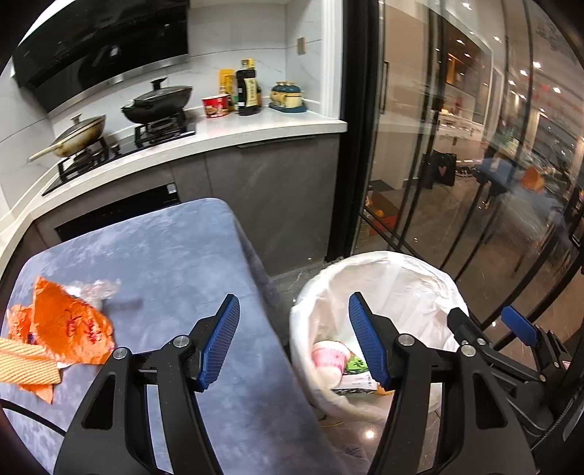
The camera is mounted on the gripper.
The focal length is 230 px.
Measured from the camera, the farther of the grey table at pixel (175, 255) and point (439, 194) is point (439, 194).
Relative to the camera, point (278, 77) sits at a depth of 1.042 meters.
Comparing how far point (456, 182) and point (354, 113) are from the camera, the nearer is point (456, 182).
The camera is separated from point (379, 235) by 0.857 meters.
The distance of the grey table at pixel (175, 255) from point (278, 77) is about 1.179 meters.
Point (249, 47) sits 0.872 meters from the camera.
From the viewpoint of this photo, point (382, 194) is 0.785 meters away.
